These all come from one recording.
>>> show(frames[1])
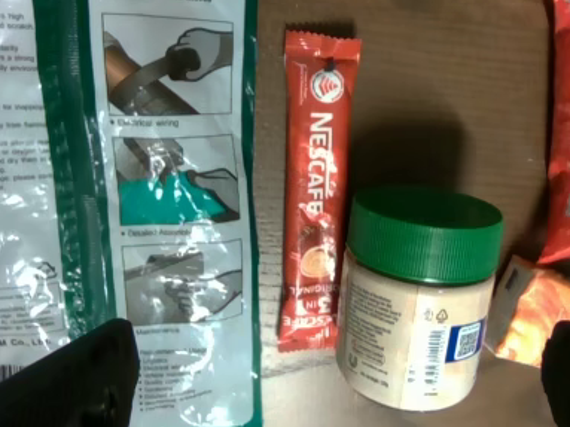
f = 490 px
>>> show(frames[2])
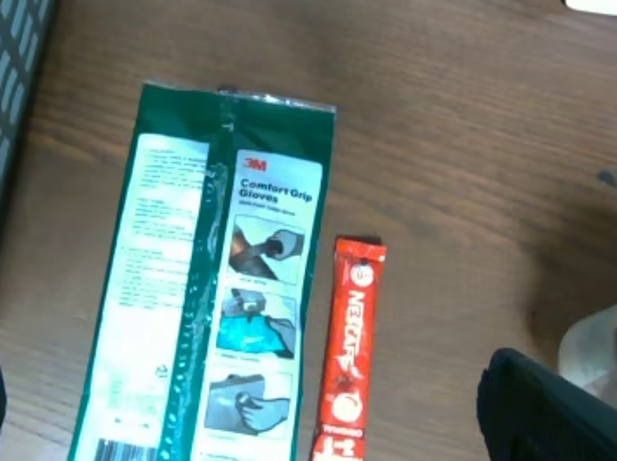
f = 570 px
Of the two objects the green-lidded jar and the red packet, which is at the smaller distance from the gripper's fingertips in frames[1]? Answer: the green-lidded jar
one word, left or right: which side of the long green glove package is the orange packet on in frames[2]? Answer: right
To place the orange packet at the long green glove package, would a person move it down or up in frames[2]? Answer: down
